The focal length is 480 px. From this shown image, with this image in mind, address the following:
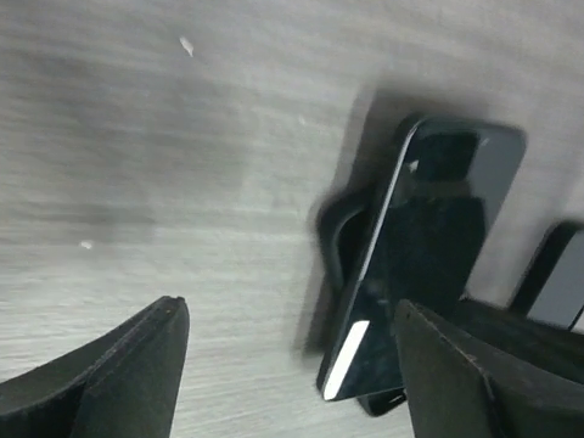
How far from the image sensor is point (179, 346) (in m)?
0.14

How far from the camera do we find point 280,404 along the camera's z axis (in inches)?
9.70

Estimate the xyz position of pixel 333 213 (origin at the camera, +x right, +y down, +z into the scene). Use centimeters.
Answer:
(1.8, -0.2, 20.3)

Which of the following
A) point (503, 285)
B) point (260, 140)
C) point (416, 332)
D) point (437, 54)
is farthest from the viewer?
point (503, 285)

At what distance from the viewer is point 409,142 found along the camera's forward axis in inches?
7.48

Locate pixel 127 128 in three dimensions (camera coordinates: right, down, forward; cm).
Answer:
(-5.1, -2.8, 15.2)

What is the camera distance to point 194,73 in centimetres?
15.4

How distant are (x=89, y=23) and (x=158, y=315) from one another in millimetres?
83

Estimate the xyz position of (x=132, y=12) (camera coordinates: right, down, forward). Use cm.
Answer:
(-4.5, -5.8, 13.9)

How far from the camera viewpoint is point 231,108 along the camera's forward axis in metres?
0.17

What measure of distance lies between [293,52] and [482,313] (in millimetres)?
175

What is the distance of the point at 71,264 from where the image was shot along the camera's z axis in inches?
6.37

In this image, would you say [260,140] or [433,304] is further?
[433,304]

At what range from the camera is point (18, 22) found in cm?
12.8

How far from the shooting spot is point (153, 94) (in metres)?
0.15

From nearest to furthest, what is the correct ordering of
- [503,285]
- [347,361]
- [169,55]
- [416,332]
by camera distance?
1. [416,332]
2. [169,55]
3. [347,361]
4. [503,285]

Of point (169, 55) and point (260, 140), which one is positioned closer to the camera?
point (169, 55)

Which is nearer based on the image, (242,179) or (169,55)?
(169,55)

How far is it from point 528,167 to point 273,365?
172 millimetres

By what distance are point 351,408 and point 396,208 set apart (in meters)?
0.14

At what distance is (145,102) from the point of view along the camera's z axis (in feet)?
0.50

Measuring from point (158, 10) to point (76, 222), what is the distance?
0.07 metres

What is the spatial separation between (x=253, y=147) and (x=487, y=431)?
0.411 feet
